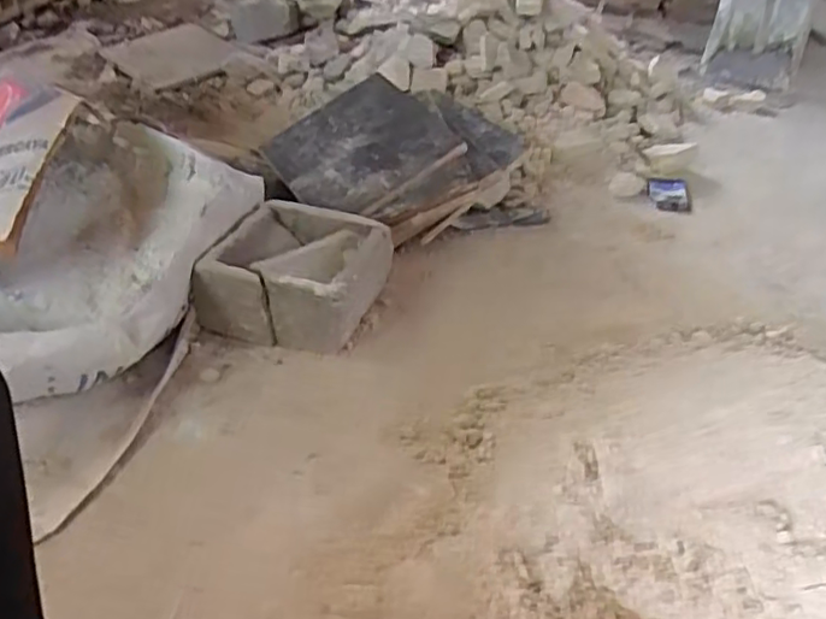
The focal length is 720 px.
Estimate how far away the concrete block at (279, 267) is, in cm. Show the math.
Endpoints: (192, 275), (389, 274)
Real size ≈ 26.4 cm
Apparent size = √((389 - 192)² + (275 - 274)²) = 197 px
Depth = focal length × real size / apparent size = 720 × 26.4 / 197 = 96.5 cm
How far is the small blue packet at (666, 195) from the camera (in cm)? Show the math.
Endpoints: (647, 194), (690, 194)
Real size ≈ 8.0 cm
Apparent size = 690 - 647 = 43 px
Depth = focal length × real size / apparent size = 720 × 8.0 / 43 = 134.0 cm
